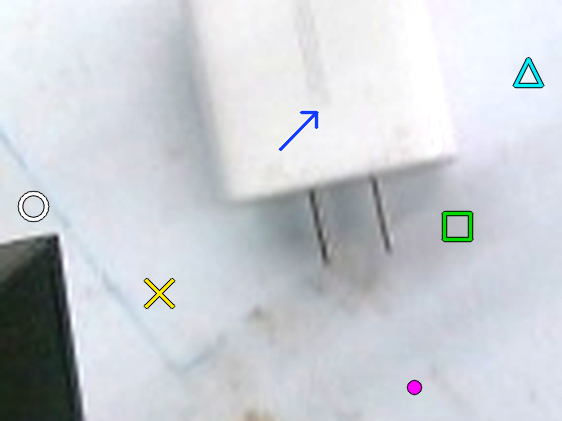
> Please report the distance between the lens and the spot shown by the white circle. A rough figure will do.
About 198 mm
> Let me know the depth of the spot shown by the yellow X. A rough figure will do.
About 193 mm
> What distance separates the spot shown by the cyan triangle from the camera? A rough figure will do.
About 182 mm
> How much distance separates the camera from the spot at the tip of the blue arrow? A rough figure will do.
About 161 mm
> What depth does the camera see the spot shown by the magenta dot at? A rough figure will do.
About 184 mm
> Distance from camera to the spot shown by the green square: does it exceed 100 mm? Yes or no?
Yes
